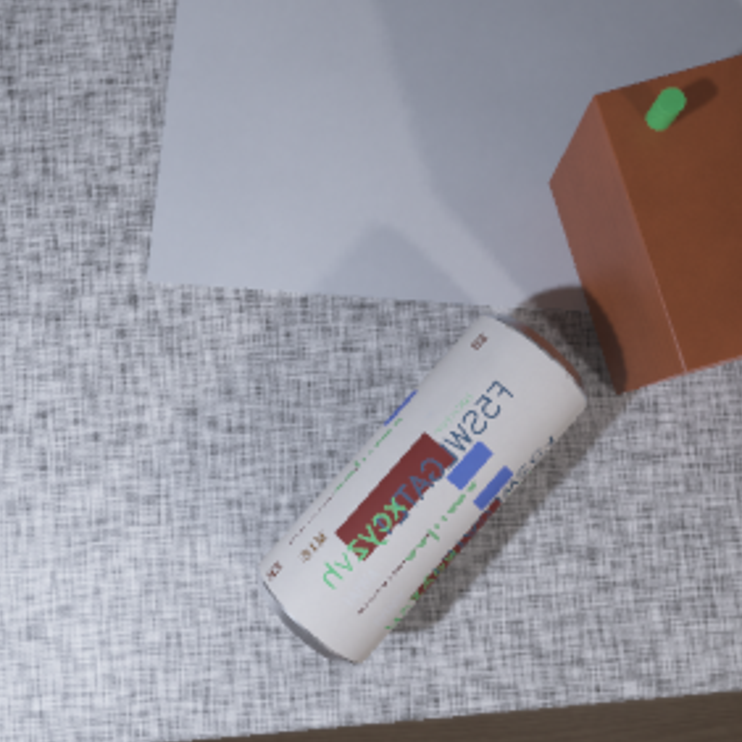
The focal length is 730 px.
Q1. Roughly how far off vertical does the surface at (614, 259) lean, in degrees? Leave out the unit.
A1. 0

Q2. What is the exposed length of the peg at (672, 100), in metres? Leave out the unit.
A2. 0.01

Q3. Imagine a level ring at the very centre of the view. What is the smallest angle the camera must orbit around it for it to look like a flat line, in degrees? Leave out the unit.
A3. 82

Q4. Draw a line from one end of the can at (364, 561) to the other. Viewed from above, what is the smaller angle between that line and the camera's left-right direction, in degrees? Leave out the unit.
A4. 48

